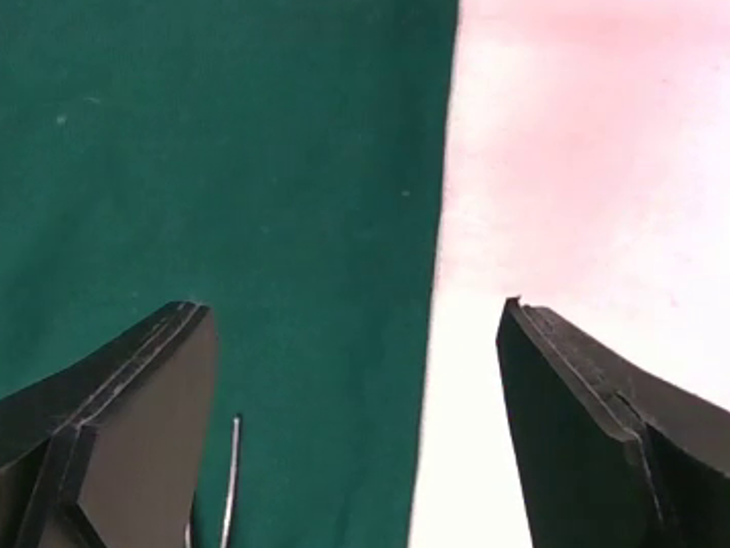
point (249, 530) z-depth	0.34m
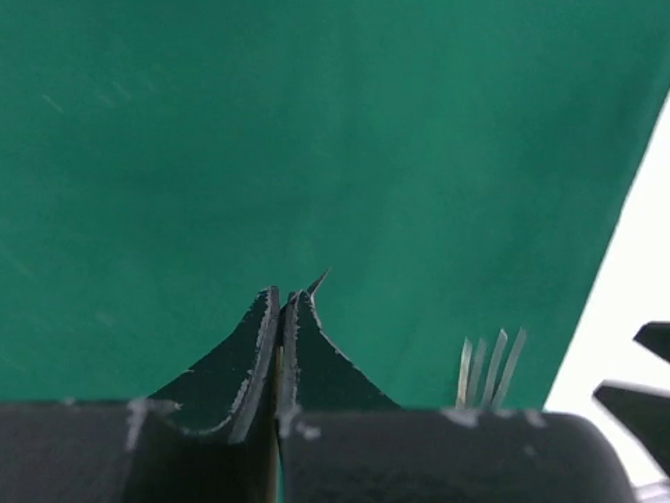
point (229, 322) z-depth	0.33m
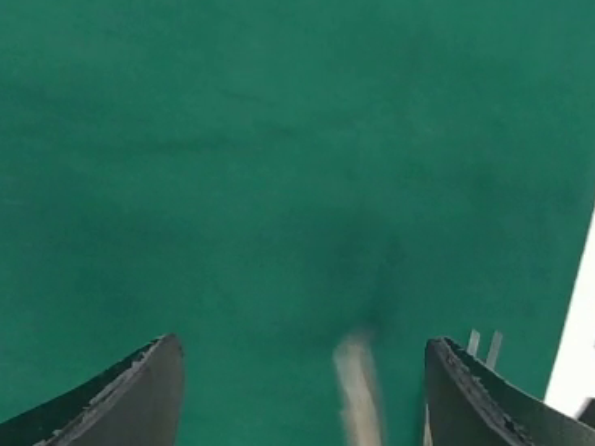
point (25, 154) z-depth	0.30m
